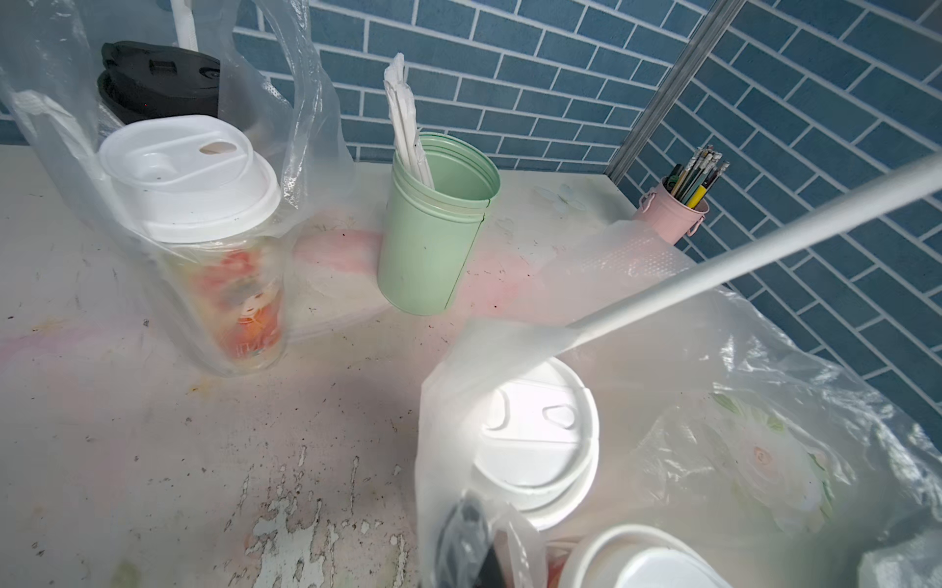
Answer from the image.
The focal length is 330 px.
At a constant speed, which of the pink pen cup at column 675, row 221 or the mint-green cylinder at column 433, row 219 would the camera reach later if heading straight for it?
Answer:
the pink pen cup
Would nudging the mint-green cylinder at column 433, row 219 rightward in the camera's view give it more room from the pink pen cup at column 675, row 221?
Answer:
no
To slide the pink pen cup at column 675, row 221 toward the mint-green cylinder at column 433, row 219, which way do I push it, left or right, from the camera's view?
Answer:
left
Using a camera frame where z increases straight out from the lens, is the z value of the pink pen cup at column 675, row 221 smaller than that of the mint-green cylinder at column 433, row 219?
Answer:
no
